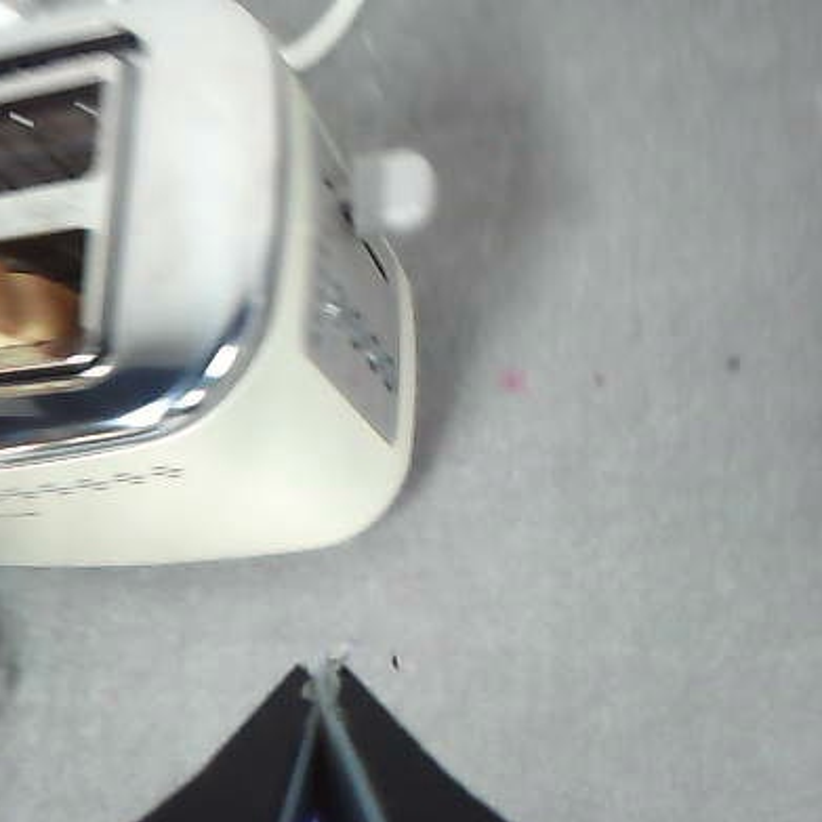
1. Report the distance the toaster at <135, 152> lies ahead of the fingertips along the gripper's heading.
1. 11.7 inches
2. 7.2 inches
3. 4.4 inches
2
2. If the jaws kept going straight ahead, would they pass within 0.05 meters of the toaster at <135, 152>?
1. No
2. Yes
1
